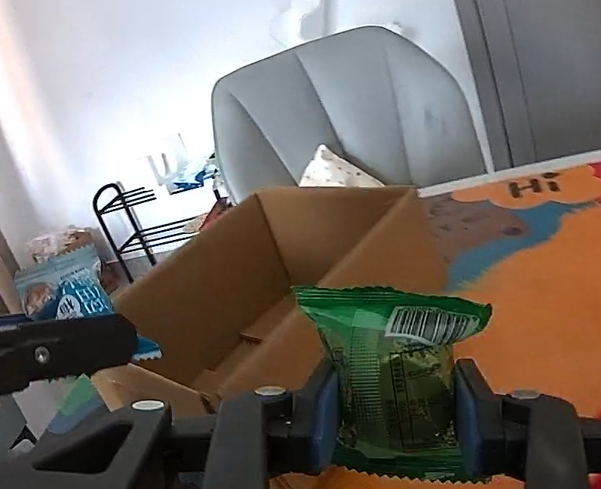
The spot at (151,148) sits 93.1 inches from the camera.
The camera depth at the spot at (348,47) is 40.7 inches.
The direct distance between the spot at (174,292) and the spot at (133,218) works out to 87.9 inches.
In this photo, of the spot at (357,157) and the spot at (133,218), the one closer to the camera is the spot at (357,157).
